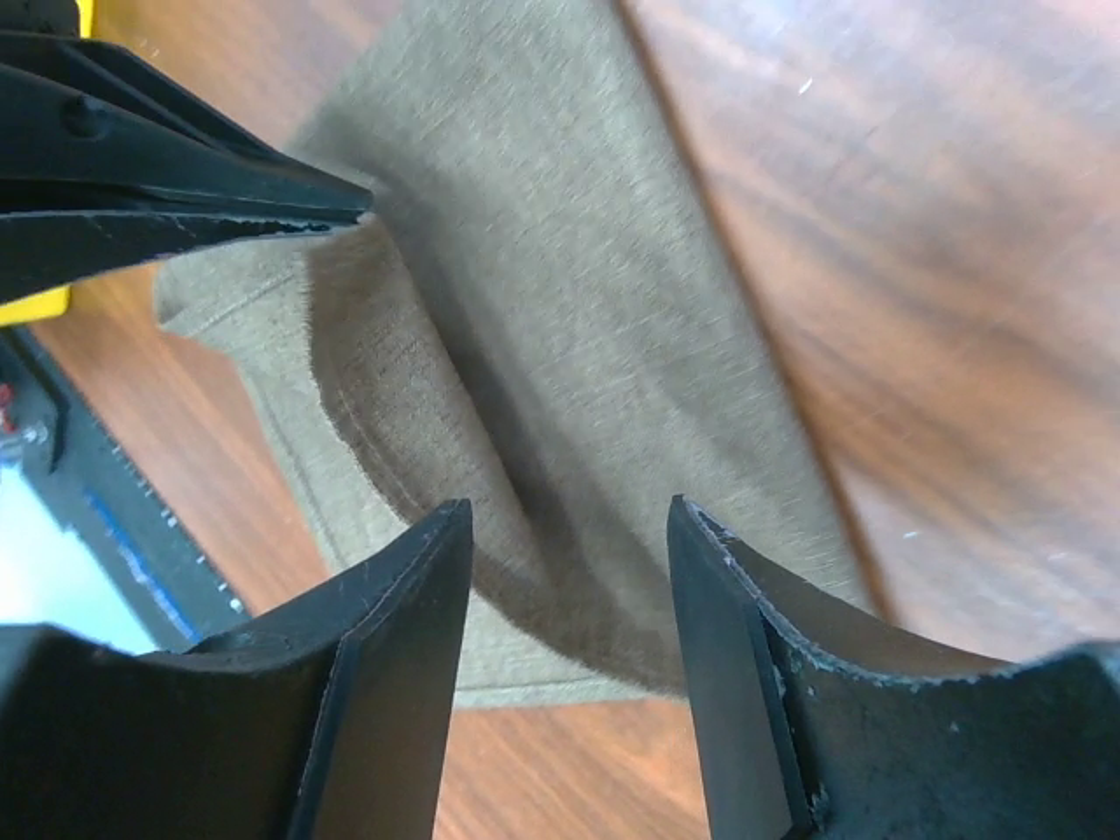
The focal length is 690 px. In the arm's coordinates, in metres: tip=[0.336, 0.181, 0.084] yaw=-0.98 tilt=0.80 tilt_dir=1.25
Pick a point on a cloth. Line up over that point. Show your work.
Cloth: pixel (534, 345)
Spot straight below the gripper: (693, 437)
Gap right in the image ≈ -0.058 m
Gap up in the image ≈ 0.023 m
Image right, in the arm's axes = (cos(yaw), sin(yaw)) = (cos(-0.98), sin(-0.98)) = (0.557, -0.830)
Image up, in the arm's axes = (-sin(yaw), cos(yaw)) = (0.830, 0.557)
Move = gap right · image right + gap up · image up = -0.058 · (0.557, -0.830) + 0.023 · (0.830, 0.557) = (-0.013, 0.061) m
Target = tip + move = (0.336, 0.181) + (-0.013, 0.061) = (0.323, 0.242) m
Length of the move = √((-0.013)² + 0.061²) = 0.062 m
Already lined up (within 0.02 m)? 0.062 ≥ 0.02, so no
